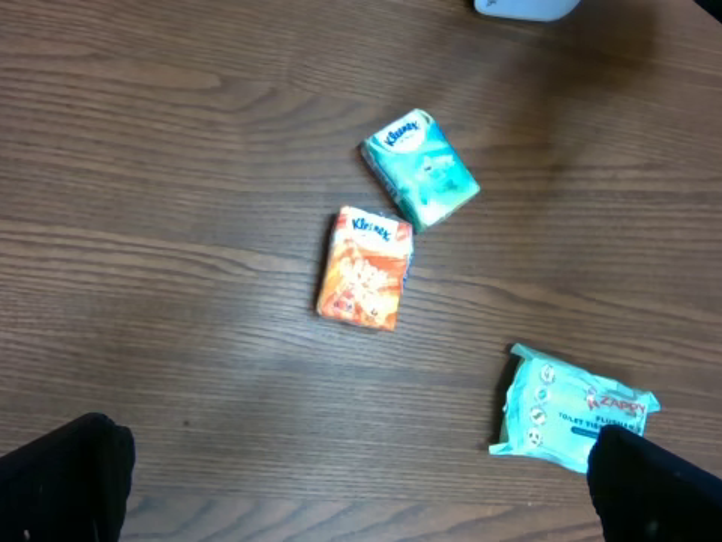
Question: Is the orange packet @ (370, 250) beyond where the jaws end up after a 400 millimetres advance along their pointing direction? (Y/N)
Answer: N

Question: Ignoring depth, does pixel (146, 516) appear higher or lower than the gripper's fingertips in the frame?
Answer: lower

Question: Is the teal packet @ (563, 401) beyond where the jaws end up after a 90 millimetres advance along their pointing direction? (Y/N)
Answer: Y

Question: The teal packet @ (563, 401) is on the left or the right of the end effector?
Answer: right

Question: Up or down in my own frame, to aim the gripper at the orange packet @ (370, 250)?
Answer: down

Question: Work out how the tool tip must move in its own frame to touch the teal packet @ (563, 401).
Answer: right by 146 millimetres, down by 161 millimetres, forward by 199 millimetres

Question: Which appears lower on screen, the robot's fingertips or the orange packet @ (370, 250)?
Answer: the robot's fingertips

